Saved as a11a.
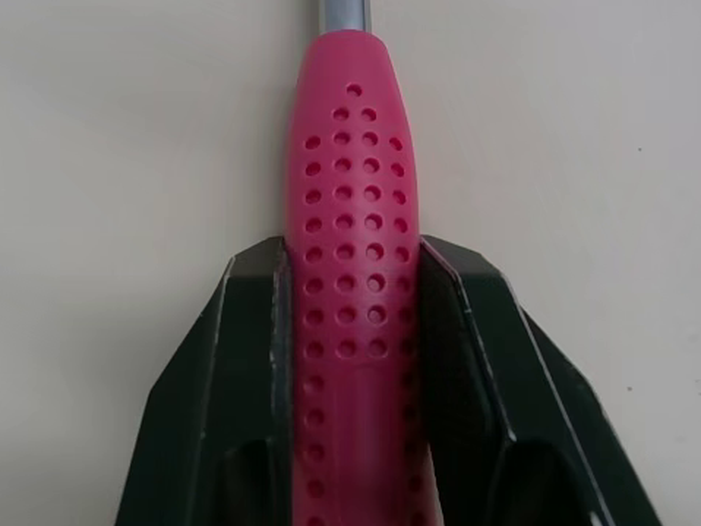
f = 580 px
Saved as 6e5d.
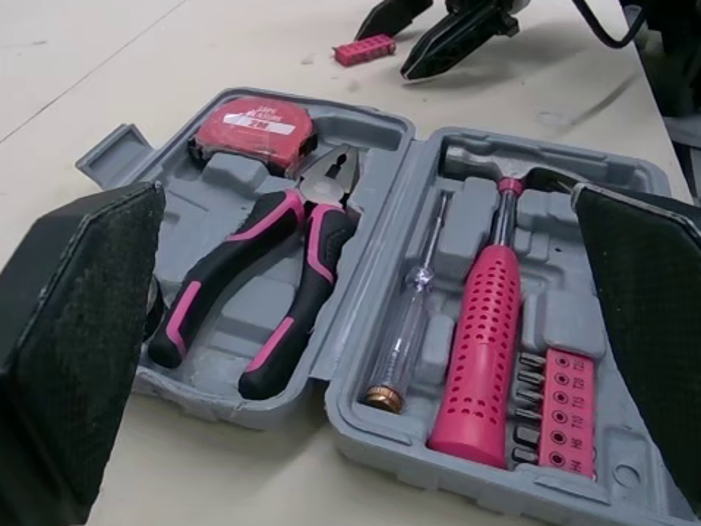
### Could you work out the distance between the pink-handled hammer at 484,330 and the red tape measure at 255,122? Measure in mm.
171mm

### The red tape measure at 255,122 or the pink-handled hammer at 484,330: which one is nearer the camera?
the pink-handled hammer

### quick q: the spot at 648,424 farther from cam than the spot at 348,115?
no

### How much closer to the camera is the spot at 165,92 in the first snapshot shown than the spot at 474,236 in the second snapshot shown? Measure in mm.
143mm

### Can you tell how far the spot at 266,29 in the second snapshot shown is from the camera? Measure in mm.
468mm

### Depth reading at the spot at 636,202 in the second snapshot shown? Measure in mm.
81mm

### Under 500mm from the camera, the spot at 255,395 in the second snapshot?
yes

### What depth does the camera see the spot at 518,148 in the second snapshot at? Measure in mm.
298mm

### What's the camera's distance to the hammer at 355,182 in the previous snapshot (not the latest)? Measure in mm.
88mm

